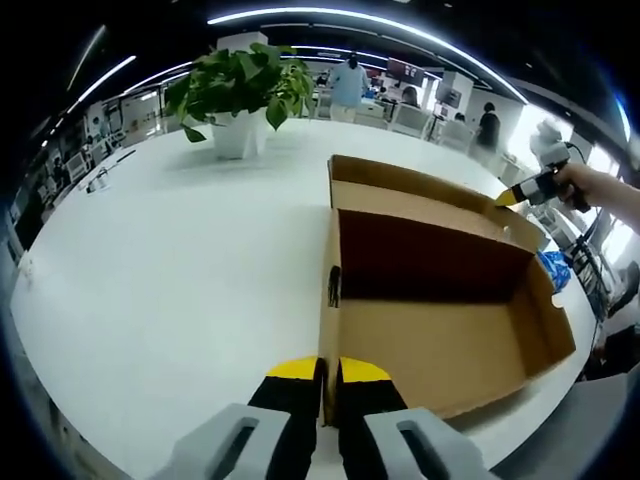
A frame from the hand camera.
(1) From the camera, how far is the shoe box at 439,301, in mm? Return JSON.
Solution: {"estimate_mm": 213}
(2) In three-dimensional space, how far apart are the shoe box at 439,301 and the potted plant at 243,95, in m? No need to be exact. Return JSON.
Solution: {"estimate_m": 0.48}
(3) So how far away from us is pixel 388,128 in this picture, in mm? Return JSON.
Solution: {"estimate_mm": 2093}
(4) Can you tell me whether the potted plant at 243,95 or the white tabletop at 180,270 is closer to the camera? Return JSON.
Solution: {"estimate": "white tabletop"}
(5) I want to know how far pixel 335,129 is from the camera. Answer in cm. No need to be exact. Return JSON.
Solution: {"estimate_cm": 73}
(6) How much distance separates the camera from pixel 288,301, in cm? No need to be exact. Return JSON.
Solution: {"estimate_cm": 21}
